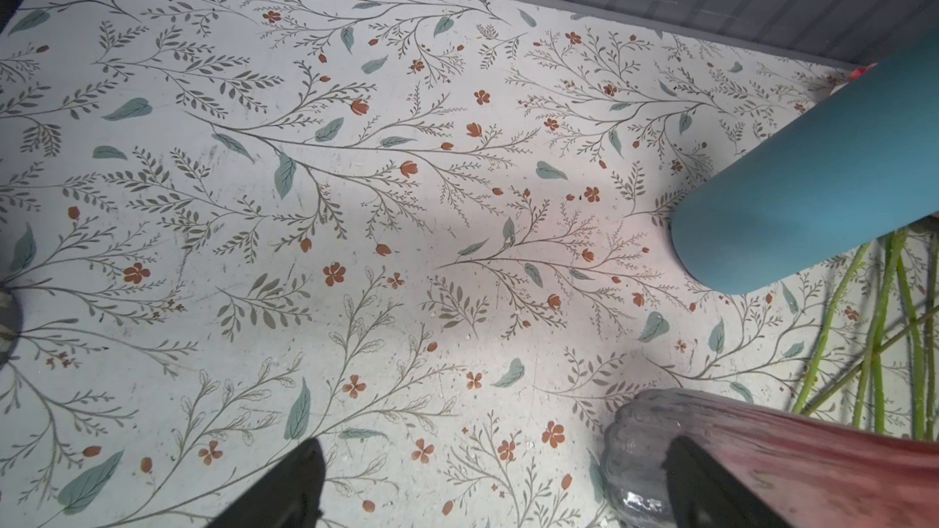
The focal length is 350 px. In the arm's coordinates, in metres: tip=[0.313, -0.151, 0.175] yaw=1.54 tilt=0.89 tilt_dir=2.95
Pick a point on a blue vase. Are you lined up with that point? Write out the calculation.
Blue vase: pixel (832, 162)
Going straight down, the gripper lands at: (449, 433)
Error right in the picture ~ 0.205 m
Error up in the picture ~ 0.136 m
Picture right, in the arm's axes = (cos(yaw), sin(yaw)) = (cos(1.54), sin(1.54)) = (0.031, 1.000)
Picture up, in the arm's axes = (-sin(yaw), cos(yaw)) = (-1.000, 0.031)
Move = error right * picture right + error up * picture up = 0.205 * (0.031, 1.000) + 0.136 * (-1.000, 0.031) = (-0.130, 0.209) m
Target = tip + move = (0.313, -0.151) + (-0.130, 0.209) = (0.183, 0.058) m
Distance to move = sqrt((-0.130)**2 + 0.209**2) = 0.246 m
Lined up (within 0.02 m)? 0.246 >= 0.02, so no
